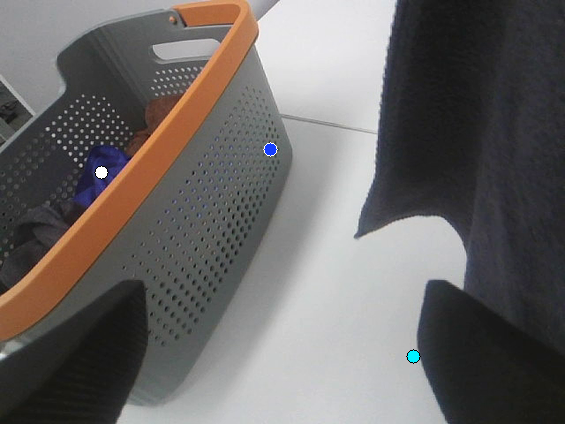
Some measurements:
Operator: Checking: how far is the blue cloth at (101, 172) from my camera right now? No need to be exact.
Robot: 528 mm
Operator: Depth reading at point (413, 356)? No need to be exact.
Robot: 359 mm
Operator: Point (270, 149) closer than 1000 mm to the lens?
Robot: Yes
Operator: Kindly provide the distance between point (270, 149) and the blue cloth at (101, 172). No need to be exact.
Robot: 182 mm
